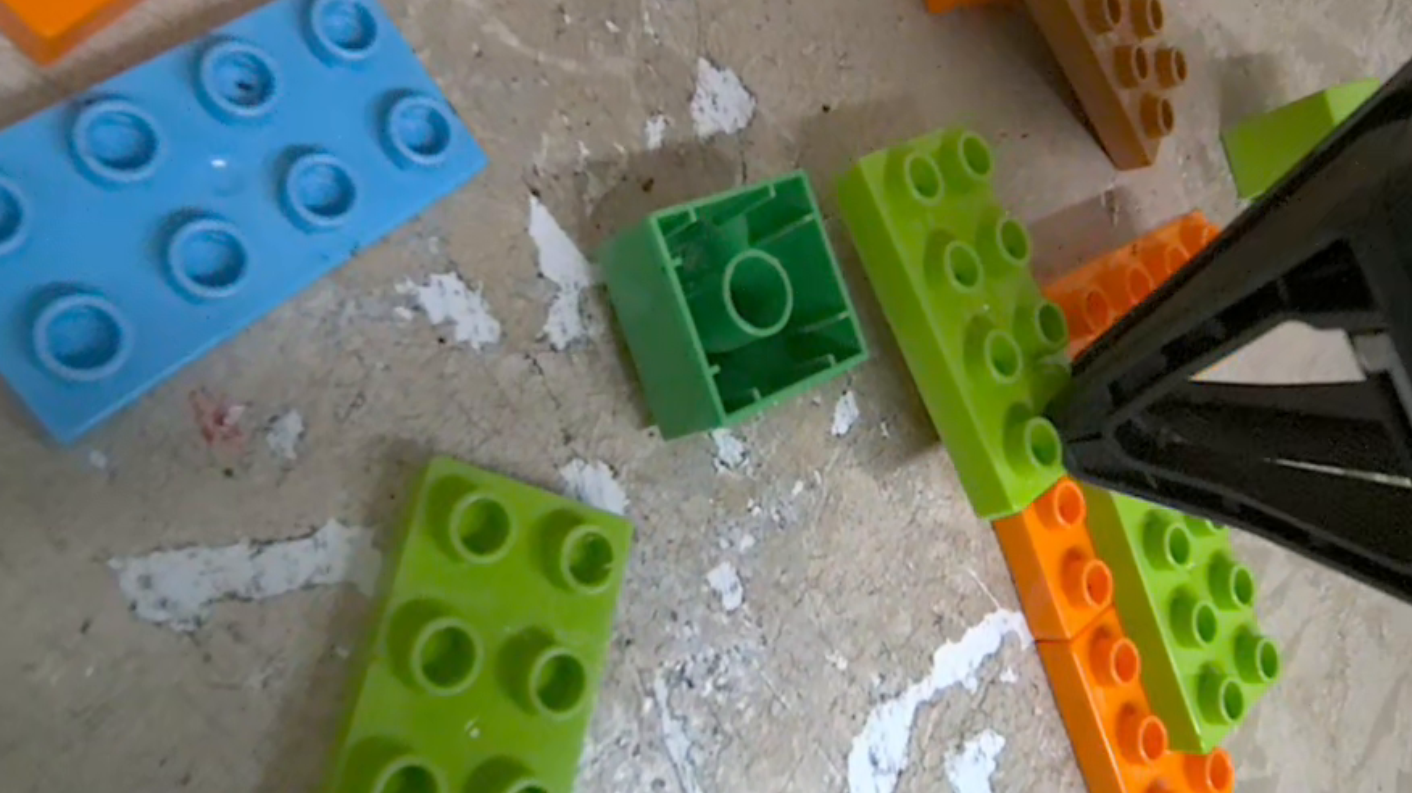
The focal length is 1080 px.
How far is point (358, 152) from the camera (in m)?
0.148
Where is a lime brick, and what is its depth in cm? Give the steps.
Location: (481, 666)
Edges: (345, 718), (575, 773)
Apparent span = √((575 − 345)² + (773 − 718)²) = 236 px
Actual span ≈ 3.1 cm
Distance = focal length × actual span / apparent span = 1080 × 3.1 / 236 = 14.2 cm
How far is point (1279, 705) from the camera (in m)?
0.272
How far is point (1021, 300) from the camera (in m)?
0.202
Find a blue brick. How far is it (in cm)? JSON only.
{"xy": [168, 203], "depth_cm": 13.3}
